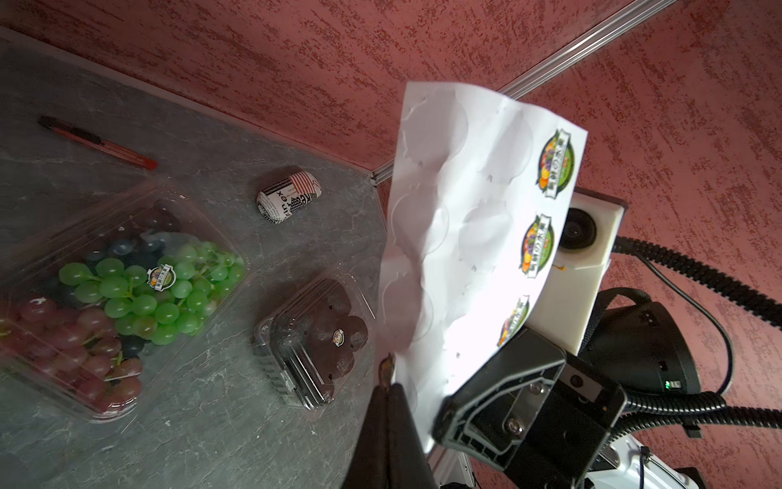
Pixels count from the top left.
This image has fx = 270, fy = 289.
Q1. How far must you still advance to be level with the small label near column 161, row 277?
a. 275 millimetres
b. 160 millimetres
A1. b

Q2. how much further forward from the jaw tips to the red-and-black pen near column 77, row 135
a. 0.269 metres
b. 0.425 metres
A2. a

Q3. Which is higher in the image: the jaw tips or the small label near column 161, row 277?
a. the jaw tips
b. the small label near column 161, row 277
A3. b

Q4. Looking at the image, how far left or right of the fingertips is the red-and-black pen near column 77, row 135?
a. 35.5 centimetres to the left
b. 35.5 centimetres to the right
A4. a

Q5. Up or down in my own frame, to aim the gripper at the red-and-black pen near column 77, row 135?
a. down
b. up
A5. b

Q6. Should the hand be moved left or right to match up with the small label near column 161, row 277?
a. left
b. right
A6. a

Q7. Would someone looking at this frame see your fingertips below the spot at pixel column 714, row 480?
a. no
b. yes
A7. a

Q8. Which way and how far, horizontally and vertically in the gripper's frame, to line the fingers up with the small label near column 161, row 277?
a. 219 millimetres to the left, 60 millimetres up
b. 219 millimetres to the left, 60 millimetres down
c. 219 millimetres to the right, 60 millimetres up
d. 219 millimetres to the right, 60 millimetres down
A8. b

